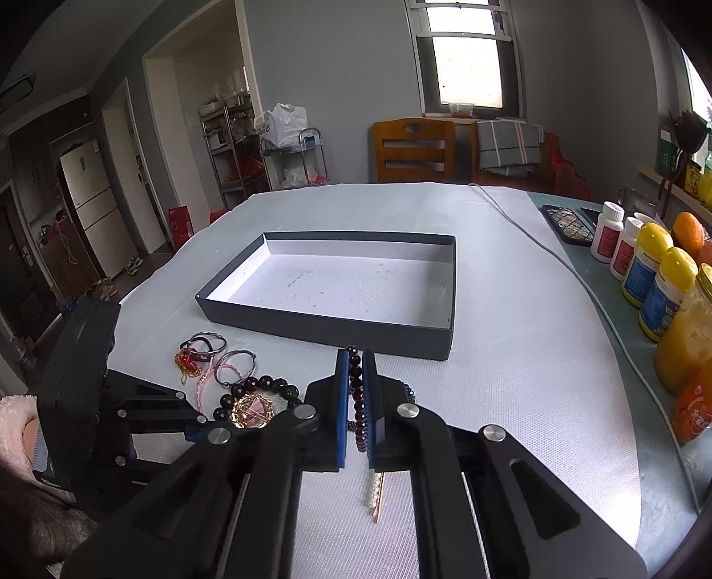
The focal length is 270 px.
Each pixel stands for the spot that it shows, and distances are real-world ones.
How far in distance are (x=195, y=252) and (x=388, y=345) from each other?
484 mm

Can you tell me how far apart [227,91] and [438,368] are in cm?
311.4

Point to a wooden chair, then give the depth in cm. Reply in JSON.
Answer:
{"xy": [414, 152], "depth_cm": 116.4}

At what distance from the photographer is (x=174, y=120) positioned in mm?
1677

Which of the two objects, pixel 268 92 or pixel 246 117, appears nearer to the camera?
pixel 268 92

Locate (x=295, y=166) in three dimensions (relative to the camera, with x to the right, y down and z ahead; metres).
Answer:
(-0.300, -0.661, 1.306)

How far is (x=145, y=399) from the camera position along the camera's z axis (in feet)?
0.47

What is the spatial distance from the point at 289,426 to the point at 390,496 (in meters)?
0.14

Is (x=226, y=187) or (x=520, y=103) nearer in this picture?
(x=520, y=103)

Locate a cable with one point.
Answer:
(555, 255)

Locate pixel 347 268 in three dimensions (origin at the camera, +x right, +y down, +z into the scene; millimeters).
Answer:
(-8, -32, 367)

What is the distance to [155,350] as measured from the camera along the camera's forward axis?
0.29 metres

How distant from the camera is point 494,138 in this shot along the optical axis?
0.93 meters

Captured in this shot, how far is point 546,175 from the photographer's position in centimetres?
88.0

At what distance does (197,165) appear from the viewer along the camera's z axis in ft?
6.82

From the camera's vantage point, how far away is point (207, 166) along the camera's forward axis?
7.202 feet

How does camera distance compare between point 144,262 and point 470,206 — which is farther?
point 144,262

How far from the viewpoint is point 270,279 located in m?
0.38

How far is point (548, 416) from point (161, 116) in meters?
2.77
